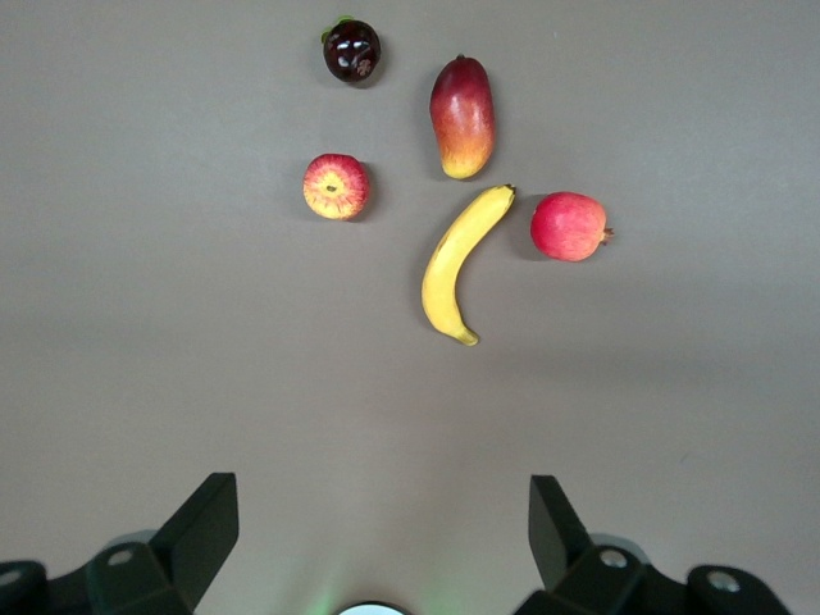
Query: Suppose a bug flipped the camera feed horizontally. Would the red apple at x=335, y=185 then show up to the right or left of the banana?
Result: Right.
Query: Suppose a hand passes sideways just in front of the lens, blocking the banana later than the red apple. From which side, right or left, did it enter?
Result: Left.
